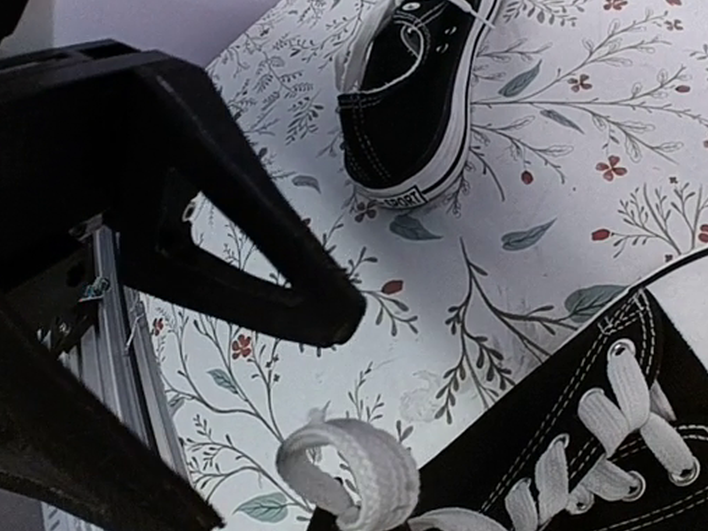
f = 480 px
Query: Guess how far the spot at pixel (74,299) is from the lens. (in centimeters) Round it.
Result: Around 12 centimeters.
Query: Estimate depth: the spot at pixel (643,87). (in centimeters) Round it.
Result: That's 20 centimeters.
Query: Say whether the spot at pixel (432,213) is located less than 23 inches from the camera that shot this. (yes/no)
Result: Yes.
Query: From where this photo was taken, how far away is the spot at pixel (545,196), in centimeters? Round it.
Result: Somewhere near 21 centimeters.
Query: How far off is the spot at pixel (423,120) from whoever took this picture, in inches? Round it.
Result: The spot at pixel (423,120) sits about 9 inches away.
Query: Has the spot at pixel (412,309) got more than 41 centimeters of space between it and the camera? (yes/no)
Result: No.
